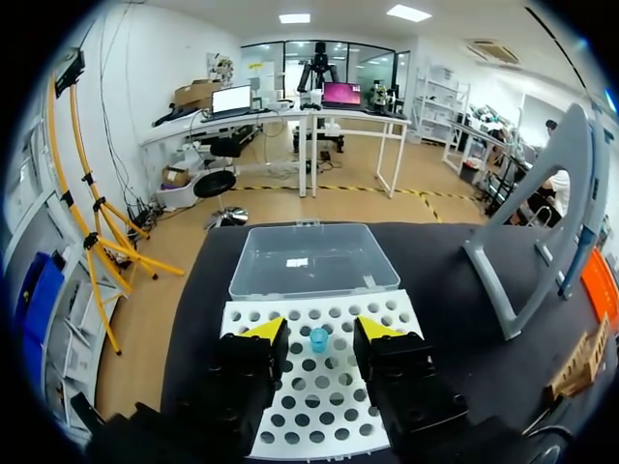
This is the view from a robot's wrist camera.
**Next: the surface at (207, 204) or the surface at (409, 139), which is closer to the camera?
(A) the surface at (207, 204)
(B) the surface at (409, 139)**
A

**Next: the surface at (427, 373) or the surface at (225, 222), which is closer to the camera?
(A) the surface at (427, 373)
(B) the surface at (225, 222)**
A

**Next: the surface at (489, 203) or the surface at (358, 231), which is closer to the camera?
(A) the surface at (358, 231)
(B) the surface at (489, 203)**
A

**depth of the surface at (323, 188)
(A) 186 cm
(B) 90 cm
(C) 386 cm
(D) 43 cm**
A

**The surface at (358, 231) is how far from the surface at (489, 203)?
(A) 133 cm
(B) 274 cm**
B

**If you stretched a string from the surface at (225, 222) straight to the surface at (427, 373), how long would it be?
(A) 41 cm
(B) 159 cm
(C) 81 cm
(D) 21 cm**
B

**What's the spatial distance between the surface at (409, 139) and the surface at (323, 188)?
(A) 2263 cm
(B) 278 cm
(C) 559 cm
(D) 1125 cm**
B

